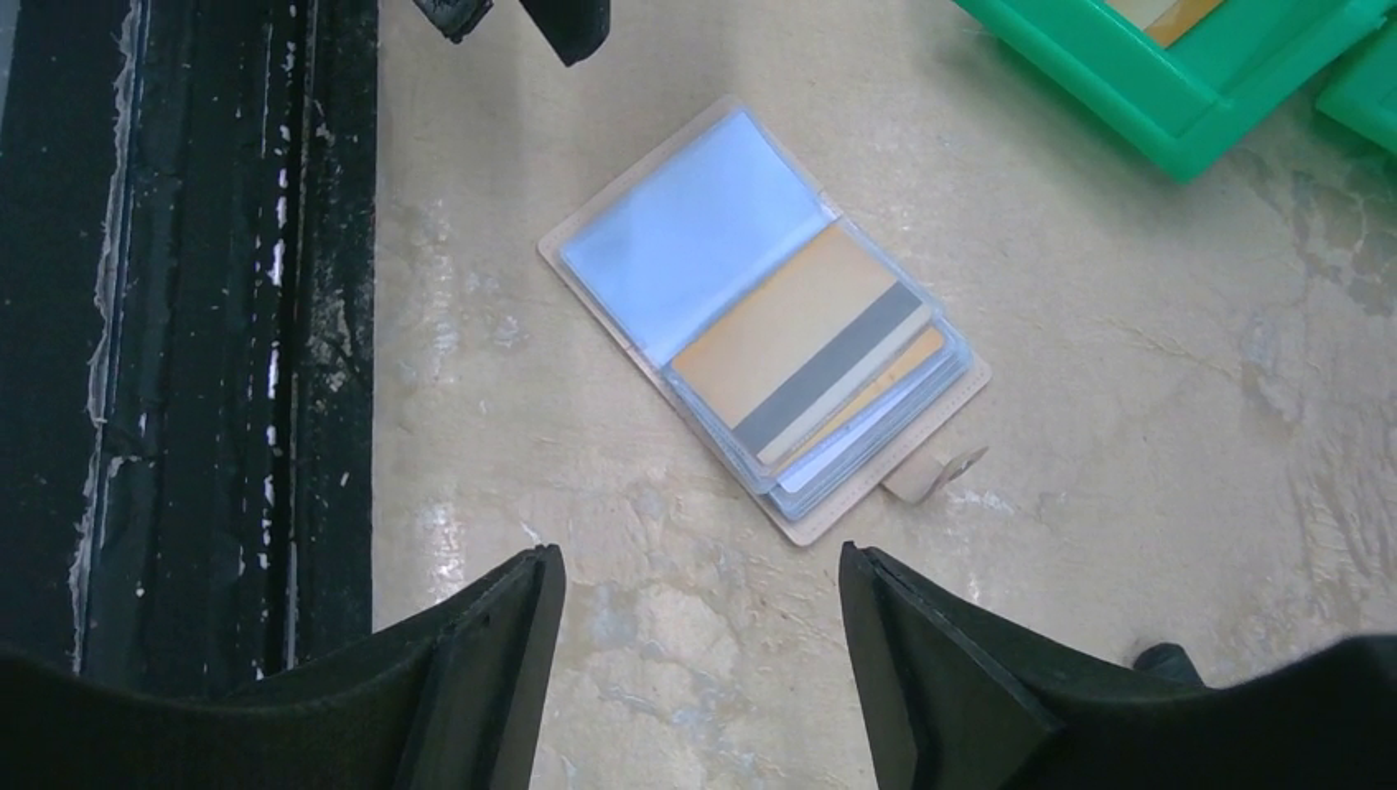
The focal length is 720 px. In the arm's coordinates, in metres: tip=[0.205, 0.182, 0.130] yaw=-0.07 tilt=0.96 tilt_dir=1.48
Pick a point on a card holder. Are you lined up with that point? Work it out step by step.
Card holder: at (656, 218)
Spot straight below the gripper: (692, 574)
Error right in the image ≈ -0.014 m
Error up in the image ≈ 0.135 m
Image right, in the arm's axes = (cos(yaw), sin(yaw)) = (cos(-0.07), sin(-0.07)) = (0.998, -0.070)
Image up, in the arm's axes = (-sin(yaw), cos(yaw)) = (0.070, 0.998)
Move = error right · image right + error up · image up = -0.014 · (0.998, -0.070) + 0.135 · (0.070, 0.998) = (-0.005, 0.136) m
Target = tip + move = (0.205, 0.182) + (-0.005, 0.136) = (0.200, 0.318) m
Length of the move = √((-0.005)² + 0.136²) = 0.136 m
Lined up (within 0.02 m)? 0.136 ≥ 0.02, so no
